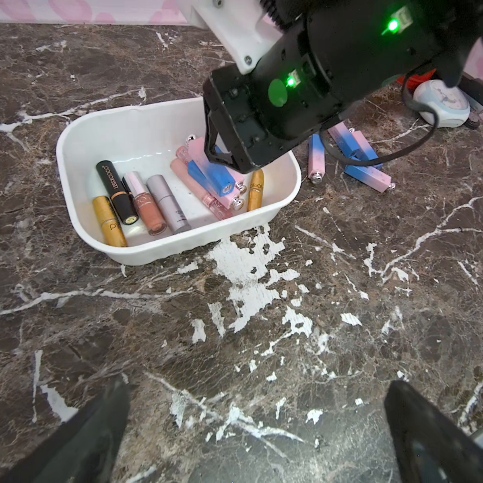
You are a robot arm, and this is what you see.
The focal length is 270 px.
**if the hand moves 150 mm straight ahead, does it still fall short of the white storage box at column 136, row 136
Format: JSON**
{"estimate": true}

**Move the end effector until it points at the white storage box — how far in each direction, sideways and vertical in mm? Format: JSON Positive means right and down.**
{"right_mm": -151, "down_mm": -43}

